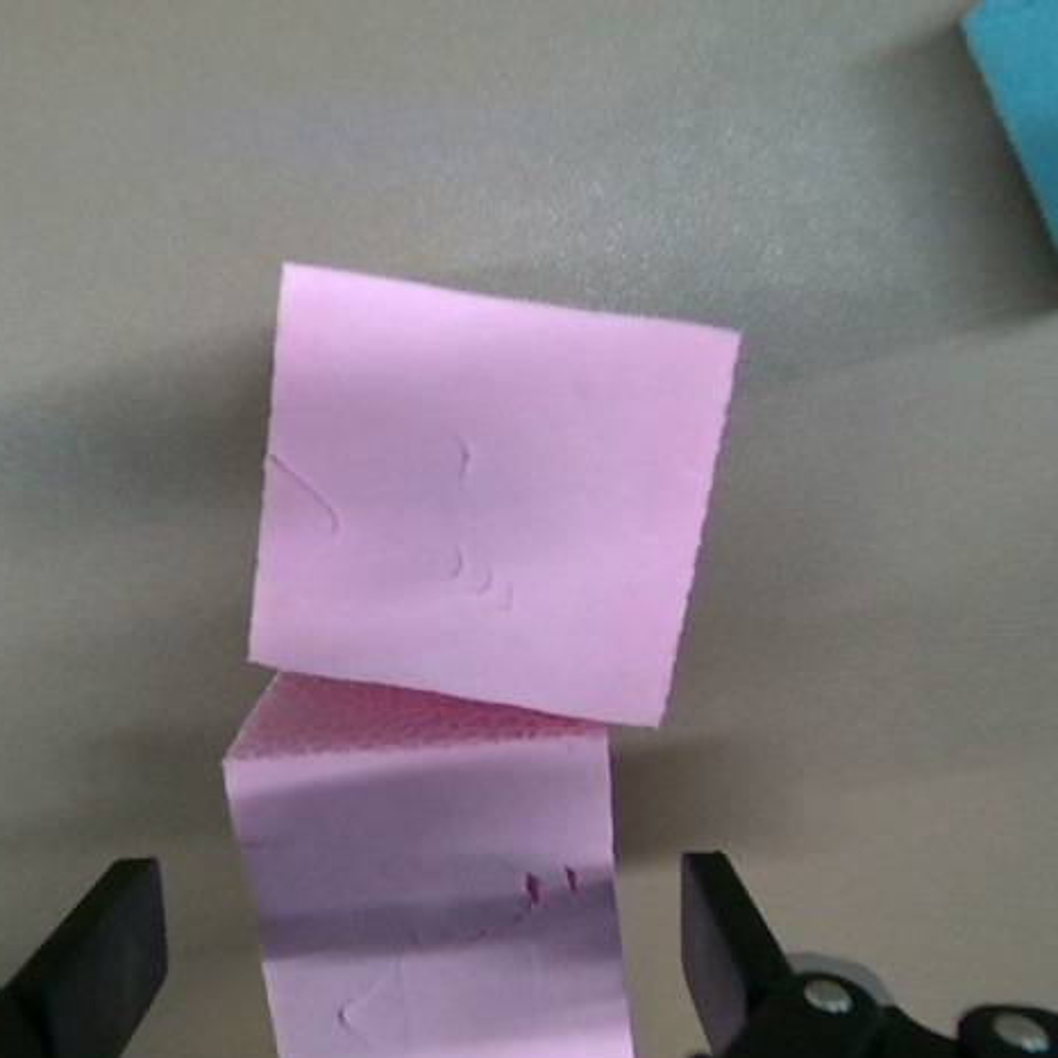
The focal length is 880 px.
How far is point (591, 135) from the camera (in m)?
0.162
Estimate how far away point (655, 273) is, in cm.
16.8
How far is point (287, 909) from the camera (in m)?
0.136
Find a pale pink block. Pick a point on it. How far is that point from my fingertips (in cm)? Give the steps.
Where the fingertips would meet: pixel (424, 868), depth ≈ 16.4 cm
Pale pink block: pixel (489, 466), depth ≈ 11.9 cm
Forward = object depth - fingertip depth = 11.9 - 16.4 = -4.5 cm
Right of the fingertips ≈ 1.2 cm
Down from the fingertips ≈ -7.1 cm
Total distance = √(forward² + right² + down²) = √((-4.5)² + 1.2² + (-7.1)²) = 8.5 cm
